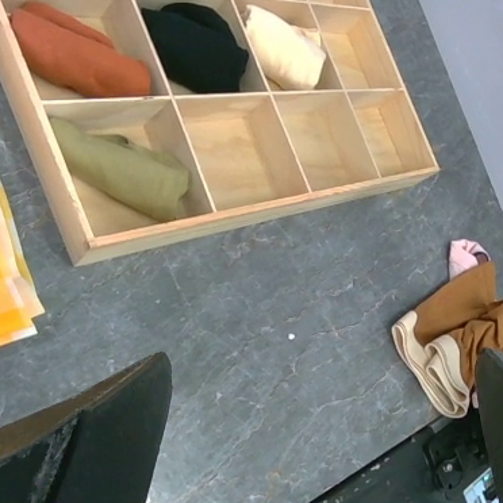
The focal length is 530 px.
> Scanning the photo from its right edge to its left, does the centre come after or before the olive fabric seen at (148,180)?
before
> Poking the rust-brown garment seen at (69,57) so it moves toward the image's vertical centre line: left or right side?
left
